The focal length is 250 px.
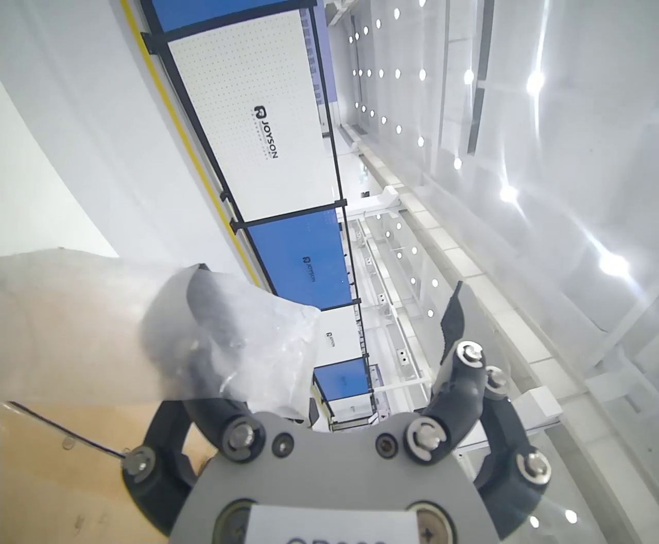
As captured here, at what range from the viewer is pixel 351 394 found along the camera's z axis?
4.942 meters

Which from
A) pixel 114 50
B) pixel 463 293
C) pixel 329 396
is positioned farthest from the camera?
pixel 329 396

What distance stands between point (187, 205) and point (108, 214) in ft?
2.405

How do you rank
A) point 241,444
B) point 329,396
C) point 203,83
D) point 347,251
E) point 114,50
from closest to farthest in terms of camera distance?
point 241,444, point 114,50, point 203,83, point 347,251, point 329,396

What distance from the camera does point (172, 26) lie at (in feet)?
5.111

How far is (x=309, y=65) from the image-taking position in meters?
1.830

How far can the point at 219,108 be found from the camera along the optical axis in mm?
1930

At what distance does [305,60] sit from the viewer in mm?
1802

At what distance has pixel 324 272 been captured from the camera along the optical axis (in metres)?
3.121

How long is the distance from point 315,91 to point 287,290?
2.185 meters

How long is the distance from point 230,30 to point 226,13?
9.7 cm

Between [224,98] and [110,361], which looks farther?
[224,98]

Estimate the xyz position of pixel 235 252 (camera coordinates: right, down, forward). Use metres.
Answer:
(-1.018, -0.206, 2.530)

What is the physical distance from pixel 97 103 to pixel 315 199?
171.9 cm

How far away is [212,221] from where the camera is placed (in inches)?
85.26

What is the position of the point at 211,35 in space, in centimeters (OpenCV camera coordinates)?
(-88.1, -168.4, 163.1)

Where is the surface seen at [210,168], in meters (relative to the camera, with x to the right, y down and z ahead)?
(-1.156, -0.973, 2.261)

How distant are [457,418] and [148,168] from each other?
194.6 cm

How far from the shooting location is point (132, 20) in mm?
1444

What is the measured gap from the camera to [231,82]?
182.8 centimetres

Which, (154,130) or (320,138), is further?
(320,138)

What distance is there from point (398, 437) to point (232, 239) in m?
2.702

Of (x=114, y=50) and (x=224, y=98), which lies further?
(x=224, y=98)
